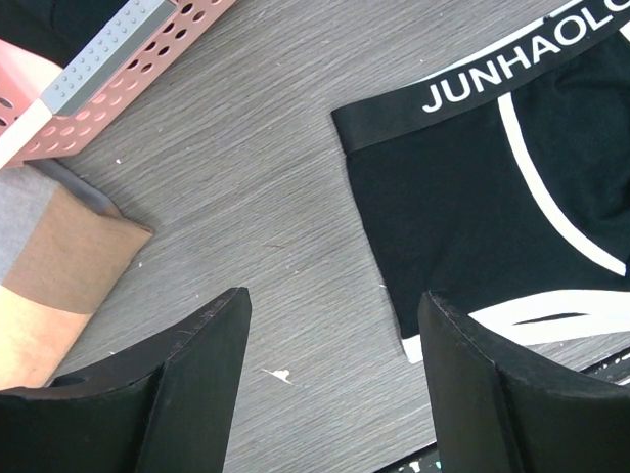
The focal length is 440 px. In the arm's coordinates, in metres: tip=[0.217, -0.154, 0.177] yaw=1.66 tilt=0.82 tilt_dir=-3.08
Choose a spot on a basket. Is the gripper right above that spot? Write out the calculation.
Basket: at (2, 110)
Where the gripper would land: (328, 261)
Error right in the picture ≈ -0.203 m
Error up in the picture ≈ 0.097 m
Picture right, in the arm's axes = (cos(yaw), sin(yaw)) = (cos(1.66), sin(1.66)) = (-0.089, 0.996)
Picture up, in the arm's axes = (-sin(yaw), cos(yaw)) = (-0.996, -0.089)
Move = error right · picture right + error up · picture up = -0.203 · (-0.089, 0.996) + 0.097 · (-0.996, -0.089) = (-0.079, -0.211) m
Target = tip + move = (0.217, -0.154) + (-0.079, -0.211) = (0.138, -0.365) m
Distance to move = √((-0.079)² + (-0.211)²) = 0.225 m
Lined up (within 0.02 m)? 0.225 ≥ 0.02, so no
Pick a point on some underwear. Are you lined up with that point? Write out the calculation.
Underwear: at (559, 169)
Where the gripper would land: (328, 261)
Error right in the picture ≈ 0.159 m
Error up in the picture ≈ 0.063 m
Picture right, in the arm's axes = (cos(yaw), sin(yaw)) = (cos(1.66), sin(1.66)) = (-0.089, 0.996)
Picture up, in the arm's axes = (-sin(yaw), cos(yaw)) = (-0.996, -0.089)
Move = error right · picture right + error up · picture up = 0.159 · (-0.089, 0.996) + 0.063 · (-0.996, -0.089) = (-0.077, 0.153) m
Target = tip + move = (0.217, -0.154) + (-0.077, 0.153) = (0.140, -0.001) m
Distance to move = √((-0.077)² + 0.153²) = 0.171 m
Lined up (within 0.02 m)? 0.171 ≥ 0.02, so no
